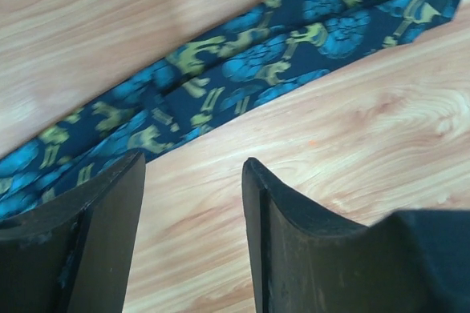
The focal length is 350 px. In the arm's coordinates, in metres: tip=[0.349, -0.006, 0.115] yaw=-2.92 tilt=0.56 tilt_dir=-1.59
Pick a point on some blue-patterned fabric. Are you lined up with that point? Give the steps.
Blue-patterned fabric: at (349, 12)
Going straight down, the gripper lands at: (178, 103)
Gap right in the image ≈ 0.116 m
Gap up in the image ≈ 0.058 m
Image right, in the arm's axes = (cos(yaw), sin(yaw)) = (cos(-2.92), sin(-2.92)) = (-0.976, -0.220)
Image up, in the arm's axes = (-sin(yaw), cos(yaw)) = (0.220, -0.976)
Move = gap right * image right + gap up * image up = 0.116 * (-0.976, -0.220) + 0.058 * (0.220, -0.976) = (-0.100, -0.082) m
Target = tip + move = (0.349, -0.006) + (-0.100, -0.082) = (0.249, -0.088) m
Distance to move = sqrt((-0.100)^2 + (-0.082)^2) = 0.129 m
Lined up (within 0.02 m)? 0.129 >= 0.02, so no
